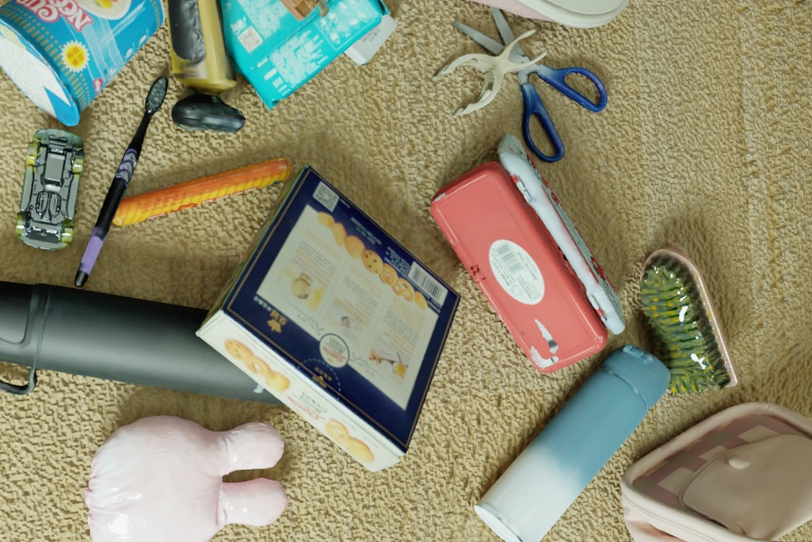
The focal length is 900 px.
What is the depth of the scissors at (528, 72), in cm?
82.7
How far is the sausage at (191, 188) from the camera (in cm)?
72.8
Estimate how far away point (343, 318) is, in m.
0.688
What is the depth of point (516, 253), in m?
0.767
